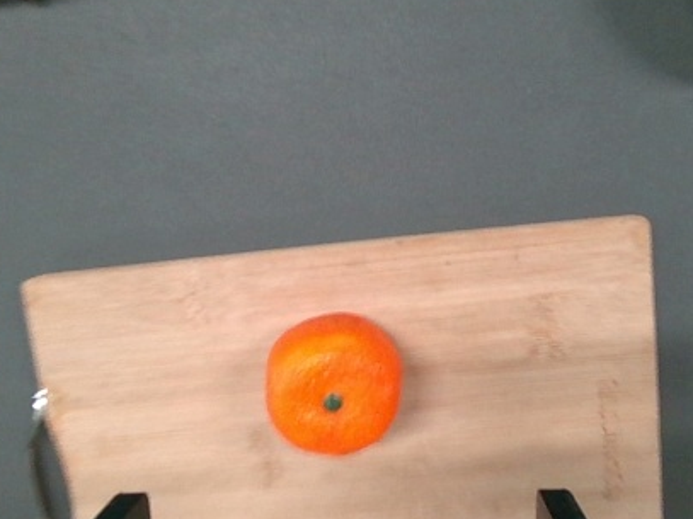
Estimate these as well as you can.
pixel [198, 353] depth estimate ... 14.1 inches
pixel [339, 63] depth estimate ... 13.7 inches
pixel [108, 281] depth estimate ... 14.1 inches
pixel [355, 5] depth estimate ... 13.5 inches
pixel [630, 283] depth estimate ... 13.1 inches
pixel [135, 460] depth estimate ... 14.5 inches
